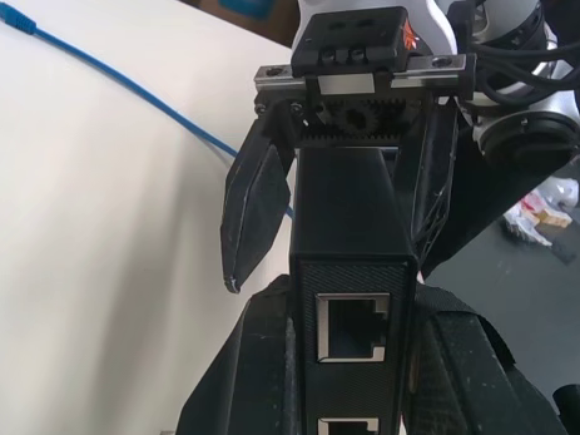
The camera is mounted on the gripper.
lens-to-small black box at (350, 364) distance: 3.2 in
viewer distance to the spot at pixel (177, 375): 8.7 in
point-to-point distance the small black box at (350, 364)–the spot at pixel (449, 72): 4.3 in
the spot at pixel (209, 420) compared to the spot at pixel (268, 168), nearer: the spot at pixel (209, 420)
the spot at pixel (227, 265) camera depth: 5.5 in
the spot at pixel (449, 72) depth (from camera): 6.1 in
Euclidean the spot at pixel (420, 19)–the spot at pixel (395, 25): 0.5 in
